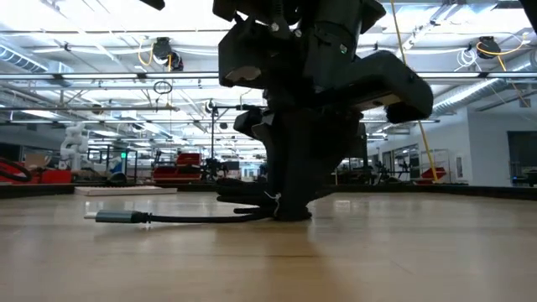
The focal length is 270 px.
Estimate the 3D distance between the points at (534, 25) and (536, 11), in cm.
1.8
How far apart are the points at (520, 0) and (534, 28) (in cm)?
4.2
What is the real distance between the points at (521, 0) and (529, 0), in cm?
0.8
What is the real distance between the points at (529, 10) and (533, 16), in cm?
0.9
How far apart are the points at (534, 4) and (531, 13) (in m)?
0.011
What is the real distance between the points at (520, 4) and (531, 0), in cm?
1.2
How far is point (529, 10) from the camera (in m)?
0.357
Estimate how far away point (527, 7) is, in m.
0.358
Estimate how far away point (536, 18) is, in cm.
35.6
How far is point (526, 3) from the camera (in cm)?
35.6
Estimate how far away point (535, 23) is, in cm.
36.0
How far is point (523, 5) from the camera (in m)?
0.360
